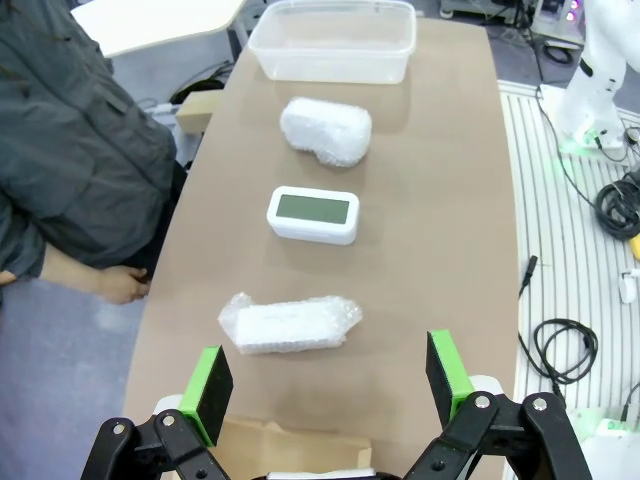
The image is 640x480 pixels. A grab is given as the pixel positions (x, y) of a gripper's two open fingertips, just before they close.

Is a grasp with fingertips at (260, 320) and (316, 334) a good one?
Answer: No

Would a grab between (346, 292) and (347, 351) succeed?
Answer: No

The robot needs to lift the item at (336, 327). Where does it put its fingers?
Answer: [[283, 356], [292, 299]]

